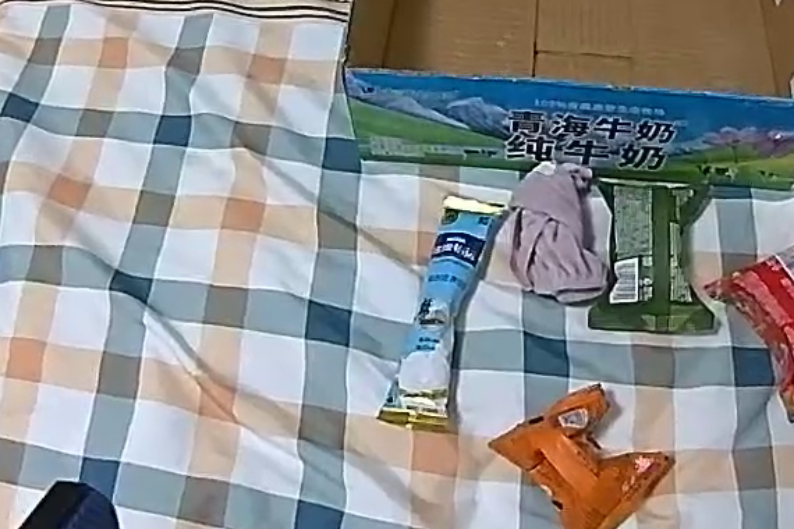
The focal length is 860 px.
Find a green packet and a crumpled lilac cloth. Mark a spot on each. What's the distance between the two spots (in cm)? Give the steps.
Green packet: pixel (644, 258), depth ≈ 55.4 cm
Crumpled lilac cloth: pixel (553, 233), depth ≈ 57.0 cm
Difference in the image plane ≈ 6.1 cm
Depth difference = 57.0 - 55.4 = 1.6 cm
Straight-line distance = √(difference in the image plane² + depth difference²) = √(6.1² + 1.6²) = 6.3 cm
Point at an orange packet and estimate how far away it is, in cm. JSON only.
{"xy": [581, 462], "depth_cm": 48.8}
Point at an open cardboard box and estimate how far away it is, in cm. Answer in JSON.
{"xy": [588, 17], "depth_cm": 70.5}
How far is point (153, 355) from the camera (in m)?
0.54
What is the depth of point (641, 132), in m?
0.57
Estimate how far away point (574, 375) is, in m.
0.55
